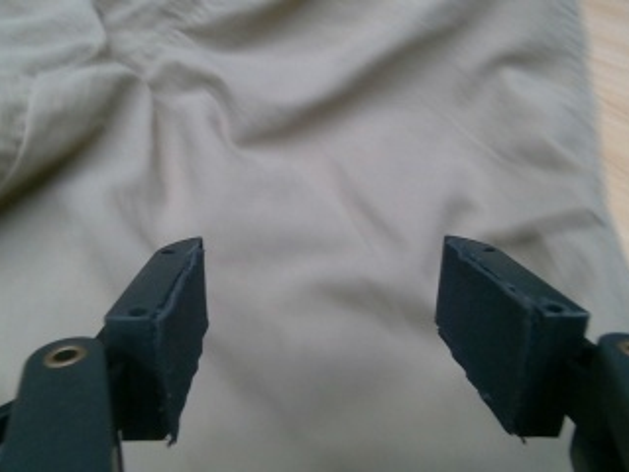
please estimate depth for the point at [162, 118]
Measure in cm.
approximately 22.6 cm
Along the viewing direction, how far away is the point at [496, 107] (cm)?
approximately 26.9 cm
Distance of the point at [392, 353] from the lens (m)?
approximately 0.171 m
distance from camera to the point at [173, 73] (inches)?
approximately 9.8 in
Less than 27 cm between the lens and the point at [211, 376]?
yes
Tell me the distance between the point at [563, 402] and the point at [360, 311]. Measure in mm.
approximately 107 mm
